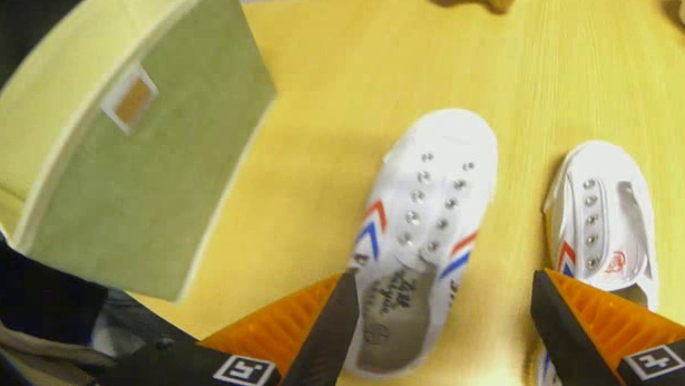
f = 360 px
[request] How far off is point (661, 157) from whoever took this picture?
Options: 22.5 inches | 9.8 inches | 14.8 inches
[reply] 9.8 inches
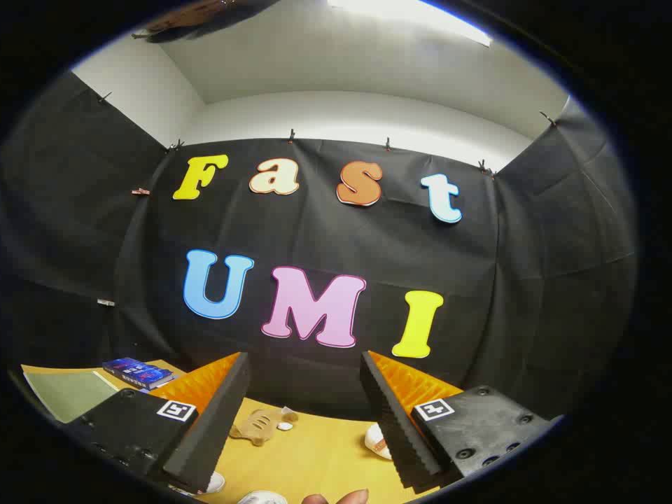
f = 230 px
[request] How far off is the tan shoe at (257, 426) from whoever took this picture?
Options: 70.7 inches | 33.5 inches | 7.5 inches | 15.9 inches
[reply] 15.9 inches
